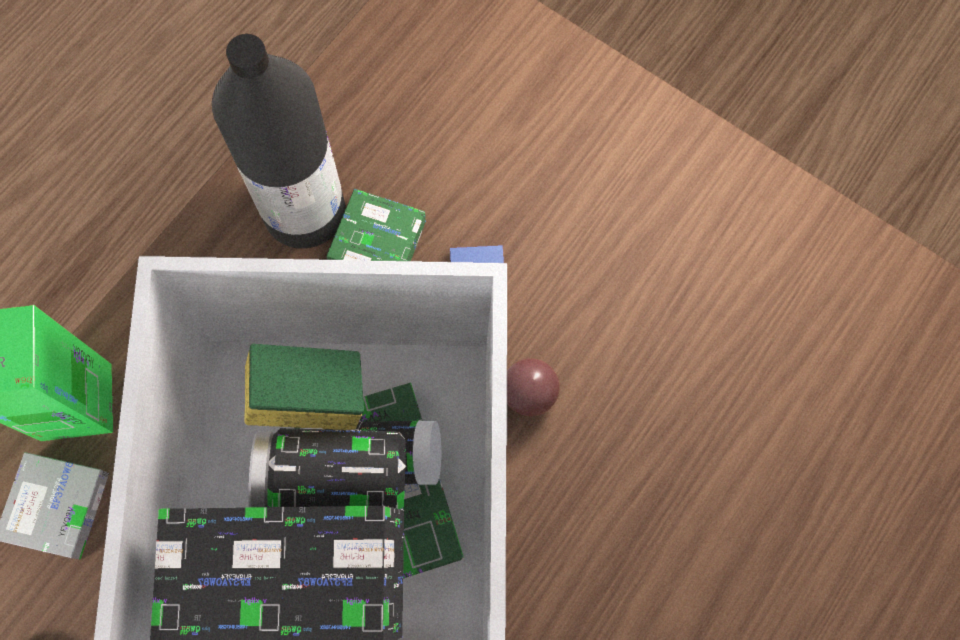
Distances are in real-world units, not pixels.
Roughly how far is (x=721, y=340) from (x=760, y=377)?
54 millimetres

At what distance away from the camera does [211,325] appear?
0.976m

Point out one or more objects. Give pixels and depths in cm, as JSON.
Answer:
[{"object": "bottle", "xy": [279, 143], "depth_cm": 84.3}]

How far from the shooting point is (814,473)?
1009mm

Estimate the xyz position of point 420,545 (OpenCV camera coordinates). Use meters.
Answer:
(-0.055, 0.210, 0.947)

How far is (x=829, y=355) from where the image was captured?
1.044 meters

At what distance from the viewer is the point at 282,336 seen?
1010 mm

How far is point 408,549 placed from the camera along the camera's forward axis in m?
0.946

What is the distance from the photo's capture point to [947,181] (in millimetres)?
1916

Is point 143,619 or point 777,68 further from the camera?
point 777,68

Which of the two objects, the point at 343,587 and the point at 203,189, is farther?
the point at 203,189

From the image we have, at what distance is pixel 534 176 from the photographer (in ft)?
3.595

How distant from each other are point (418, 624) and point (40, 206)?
4.182 feet

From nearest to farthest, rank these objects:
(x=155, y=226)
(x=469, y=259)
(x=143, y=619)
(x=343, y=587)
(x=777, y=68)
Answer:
(x=343, y=587)
(x=143, y=619)
(x=469, y=259)
(x=155, y=226)
(x=777, y=68)

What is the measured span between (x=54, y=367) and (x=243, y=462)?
20.9cm

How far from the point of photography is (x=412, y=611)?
37.78 inches

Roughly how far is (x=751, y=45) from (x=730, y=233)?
1048 millimetres

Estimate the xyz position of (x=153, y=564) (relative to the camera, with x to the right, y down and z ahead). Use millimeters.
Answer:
(-271, 203, 845)
